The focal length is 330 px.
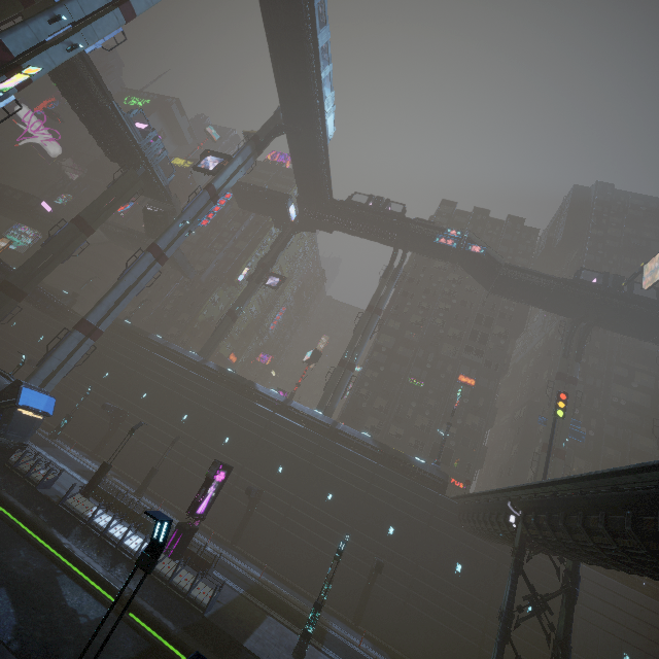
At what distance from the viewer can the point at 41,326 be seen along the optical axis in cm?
4391

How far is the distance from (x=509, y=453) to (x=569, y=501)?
44386mm

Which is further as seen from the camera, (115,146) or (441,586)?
(115,146)

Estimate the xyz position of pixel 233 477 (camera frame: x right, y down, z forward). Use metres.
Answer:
(-9.56, 14.67, 32.72)

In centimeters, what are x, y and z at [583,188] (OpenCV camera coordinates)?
(4826, -2673, 6266)

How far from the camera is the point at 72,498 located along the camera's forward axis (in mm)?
19688

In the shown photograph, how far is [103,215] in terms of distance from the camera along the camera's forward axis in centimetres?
3591

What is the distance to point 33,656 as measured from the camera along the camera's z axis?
425 inches

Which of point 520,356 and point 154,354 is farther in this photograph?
point 520,356

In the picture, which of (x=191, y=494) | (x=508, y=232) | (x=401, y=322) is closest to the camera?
(x=191, y=494)

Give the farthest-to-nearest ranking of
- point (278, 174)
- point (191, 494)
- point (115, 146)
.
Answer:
point (278, 174) > point (115, 146) > point (191, 494)

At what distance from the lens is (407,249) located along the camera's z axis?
157ft

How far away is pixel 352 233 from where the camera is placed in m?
50.6

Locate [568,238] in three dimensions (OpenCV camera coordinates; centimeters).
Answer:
(4164, -1585, 5731)

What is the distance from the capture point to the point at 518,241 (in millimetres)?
56250

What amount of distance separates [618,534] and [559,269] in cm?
6458

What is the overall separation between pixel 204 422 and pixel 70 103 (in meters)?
35.9

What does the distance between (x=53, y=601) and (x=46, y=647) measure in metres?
2.67

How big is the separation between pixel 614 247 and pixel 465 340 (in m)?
32.7

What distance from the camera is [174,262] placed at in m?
50.5

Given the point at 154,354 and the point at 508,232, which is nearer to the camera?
the point at 154,354

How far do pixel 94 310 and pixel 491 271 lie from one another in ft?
141

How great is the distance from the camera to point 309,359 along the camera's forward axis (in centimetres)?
4903
